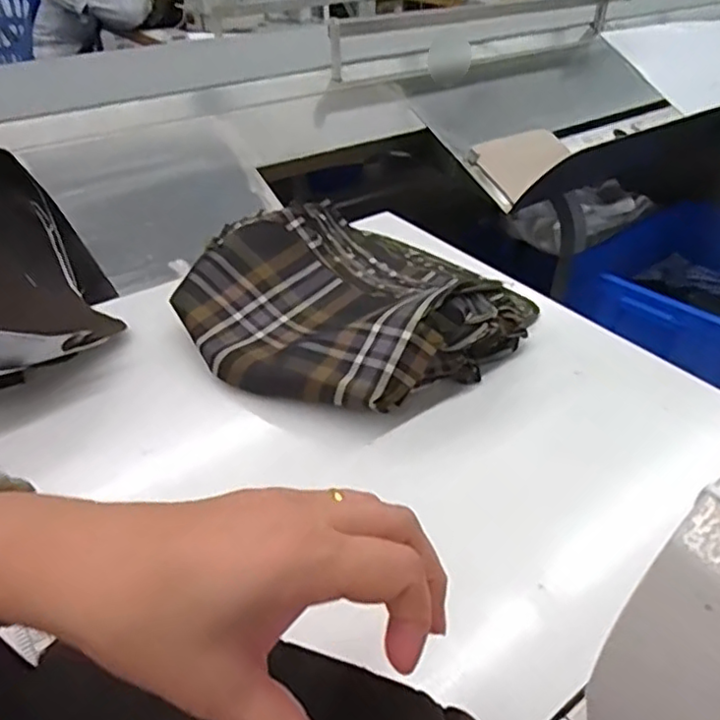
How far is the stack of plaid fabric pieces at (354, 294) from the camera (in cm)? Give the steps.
Edges: (200, 256), (476, 383)
True size ≈ 27.5 cm
Apparent size = √((476 − 200)² + (383 − 256)²) = 304 px
Focal length ≈ 630 px
Distance = focal length × true size / apparent size = 630 × 27.5 / 304 = 57.0 cm
